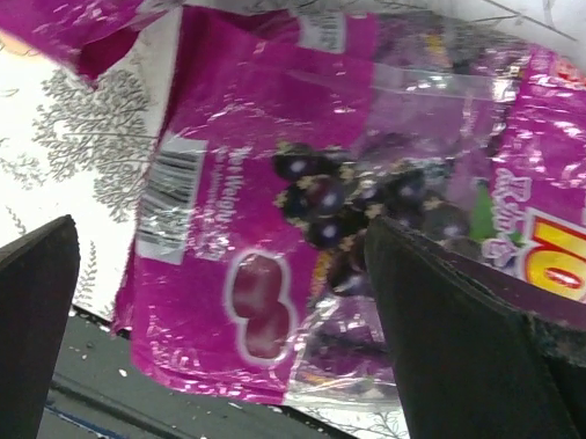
Along the gripper's pointing direction, how far is the fingertip plane from the magenta bag seen at x=319, y=140?
about 2.6 centimetres
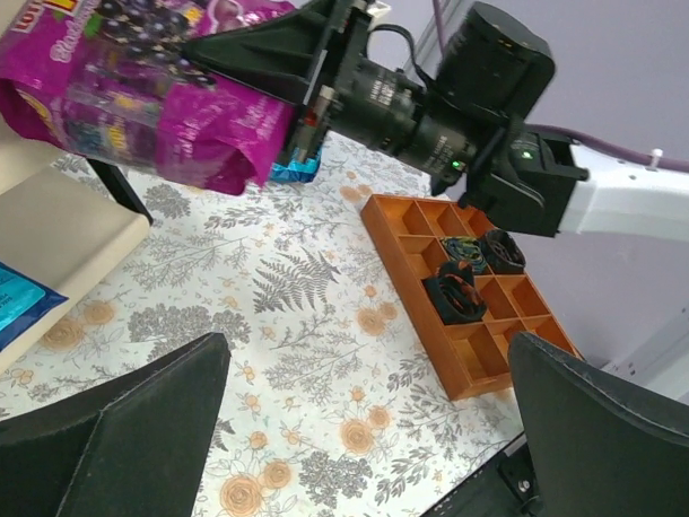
Along the gripper's pointing direction, how far is the fingertip plane from the magenta bag seen at x=88, y=81?
about 17.4 centimetres
